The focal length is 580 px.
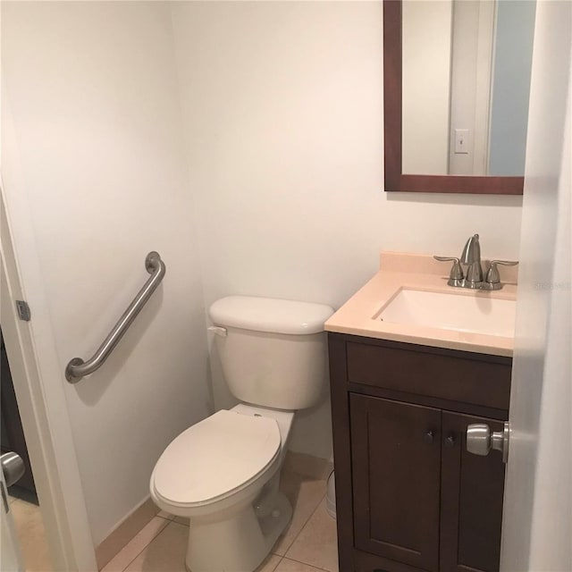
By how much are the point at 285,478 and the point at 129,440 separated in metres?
0.67

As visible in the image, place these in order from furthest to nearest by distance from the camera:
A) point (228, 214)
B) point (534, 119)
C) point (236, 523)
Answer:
point (228, 214) → point (236, 523) → point (534, 119)

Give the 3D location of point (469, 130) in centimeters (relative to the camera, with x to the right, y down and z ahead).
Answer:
(54, -46, 171)

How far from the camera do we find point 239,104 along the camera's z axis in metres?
1.97

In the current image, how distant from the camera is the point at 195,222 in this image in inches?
86.2

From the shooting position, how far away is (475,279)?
1707 mm

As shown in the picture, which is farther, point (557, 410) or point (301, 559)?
point (301, 559)

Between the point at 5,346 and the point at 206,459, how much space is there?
0.66 m

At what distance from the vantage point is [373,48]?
172 centimetres

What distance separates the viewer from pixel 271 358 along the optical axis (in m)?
1.93

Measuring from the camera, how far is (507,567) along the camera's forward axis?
0.80 meters

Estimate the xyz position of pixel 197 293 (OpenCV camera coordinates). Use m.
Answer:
(-0.34, 0.03, 2.25)

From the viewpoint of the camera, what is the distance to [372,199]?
1862 mm

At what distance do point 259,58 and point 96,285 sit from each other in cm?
90

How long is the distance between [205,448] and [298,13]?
54.2 inches

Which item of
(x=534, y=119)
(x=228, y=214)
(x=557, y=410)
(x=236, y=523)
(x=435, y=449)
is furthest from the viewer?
(x=228, y=214)

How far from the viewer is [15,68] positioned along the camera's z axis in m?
1.47

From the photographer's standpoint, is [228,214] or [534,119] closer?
[534,119]

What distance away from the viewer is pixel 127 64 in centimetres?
181

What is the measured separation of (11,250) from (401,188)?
1.13m

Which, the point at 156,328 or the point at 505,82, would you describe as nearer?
the point at 505,82

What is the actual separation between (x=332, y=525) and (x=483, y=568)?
619 mm

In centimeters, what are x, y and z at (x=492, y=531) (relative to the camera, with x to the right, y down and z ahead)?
(53, 63, 150)
